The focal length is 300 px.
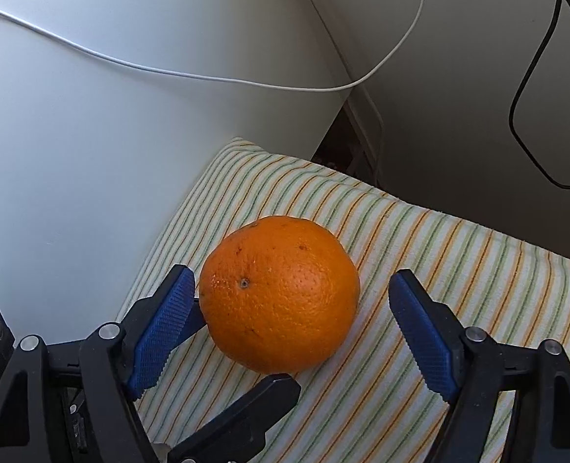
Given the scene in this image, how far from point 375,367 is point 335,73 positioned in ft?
1.013

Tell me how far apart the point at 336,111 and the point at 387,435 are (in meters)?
0.339

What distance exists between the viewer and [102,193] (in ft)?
0.604

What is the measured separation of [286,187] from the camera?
18.3 centimetres

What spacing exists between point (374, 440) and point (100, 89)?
24.9cm

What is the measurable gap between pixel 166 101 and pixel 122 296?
0.163 meters

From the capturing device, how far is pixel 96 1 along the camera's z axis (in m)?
0.119

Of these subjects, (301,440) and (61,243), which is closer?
(301,440)

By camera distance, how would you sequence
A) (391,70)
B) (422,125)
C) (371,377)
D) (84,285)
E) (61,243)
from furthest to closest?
(422,125), (391,70), (84,285), (61,243), (371,377)

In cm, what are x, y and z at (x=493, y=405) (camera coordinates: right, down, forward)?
(4.7, 4.2, 4.8)

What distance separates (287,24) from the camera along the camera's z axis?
23.6 centimetres

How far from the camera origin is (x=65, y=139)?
14.9cm

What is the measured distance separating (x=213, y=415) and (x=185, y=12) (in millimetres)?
268

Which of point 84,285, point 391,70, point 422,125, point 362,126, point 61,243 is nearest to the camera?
point 61,243

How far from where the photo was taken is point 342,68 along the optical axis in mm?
316

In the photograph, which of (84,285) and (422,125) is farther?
(422,125)

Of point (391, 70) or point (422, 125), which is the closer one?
point (391, 70)

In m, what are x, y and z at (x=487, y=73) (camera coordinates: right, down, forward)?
(0.178, -0.131, 0.191)

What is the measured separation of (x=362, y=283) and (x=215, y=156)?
157mm

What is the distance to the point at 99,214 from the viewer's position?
18.8 centimetres

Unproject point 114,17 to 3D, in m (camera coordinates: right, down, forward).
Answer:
(-0.112, -0.133, 0.135)

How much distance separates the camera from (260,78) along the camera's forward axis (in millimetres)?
243

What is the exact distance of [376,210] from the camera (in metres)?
0.150
